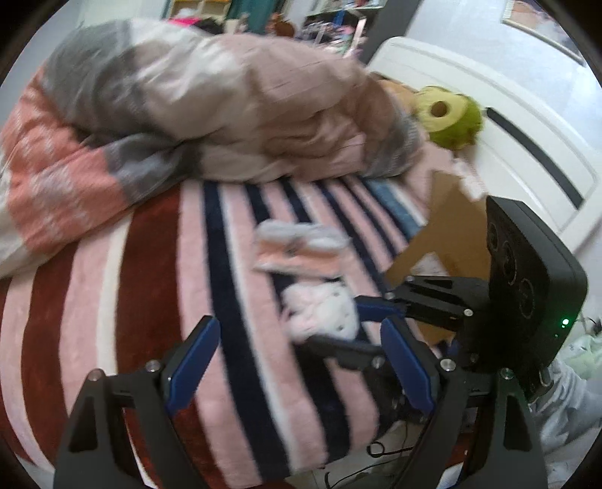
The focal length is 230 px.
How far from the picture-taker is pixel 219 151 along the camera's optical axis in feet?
1.07

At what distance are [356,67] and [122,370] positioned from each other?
544mm

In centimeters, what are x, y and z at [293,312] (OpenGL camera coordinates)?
(-0.4, -3.9, -15.2)

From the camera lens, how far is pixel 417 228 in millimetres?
450

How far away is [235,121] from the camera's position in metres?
0.28

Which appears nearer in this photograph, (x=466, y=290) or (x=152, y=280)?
(x=466, y=290)

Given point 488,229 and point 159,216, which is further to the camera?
point 159,216

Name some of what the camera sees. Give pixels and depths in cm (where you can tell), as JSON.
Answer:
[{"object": "striped bed", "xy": [151, 263], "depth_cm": 22.0}, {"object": "headboard", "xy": [489, 123]}]

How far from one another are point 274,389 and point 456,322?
164 millimetres

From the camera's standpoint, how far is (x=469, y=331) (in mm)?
116

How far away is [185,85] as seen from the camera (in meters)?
0.21

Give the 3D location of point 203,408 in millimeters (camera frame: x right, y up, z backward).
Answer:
(-82, -131, -152)

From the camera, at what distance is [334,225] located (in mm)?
369

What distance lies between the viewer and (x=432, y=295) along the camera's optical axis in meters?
0.16

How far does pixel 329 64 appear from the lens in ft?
0.91

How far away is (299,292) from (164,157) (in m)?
0.29

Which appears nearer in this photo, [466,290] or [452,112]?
[466,290]

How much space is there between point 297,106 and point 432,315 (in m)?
0.32
